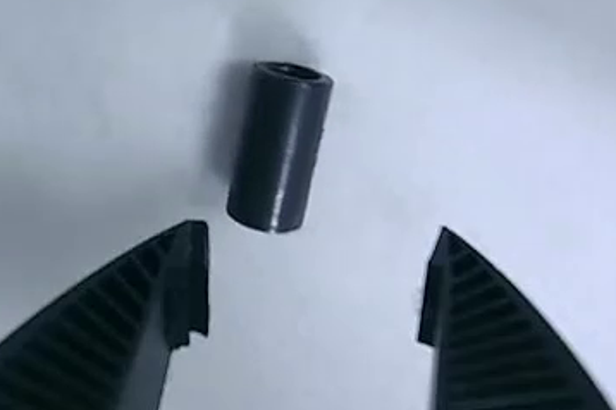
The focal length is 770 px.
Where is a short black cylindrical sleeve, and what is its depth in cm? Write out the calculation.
Pixel: (279, 147)
Edges: (260, 232), (294, 64)
Apparent size = sqrt((294 - 260)^2 + (232 - 64)^2) = 171 px
Real size ≈ 3.6 cm
Depth = focal length * real size / apparent size = 770 * 3.6 / 171 = 16.2 cm
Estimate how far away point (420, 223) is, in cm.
17.7
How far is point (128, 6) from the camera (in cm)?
16.7
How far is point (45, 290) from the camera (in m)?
0.19
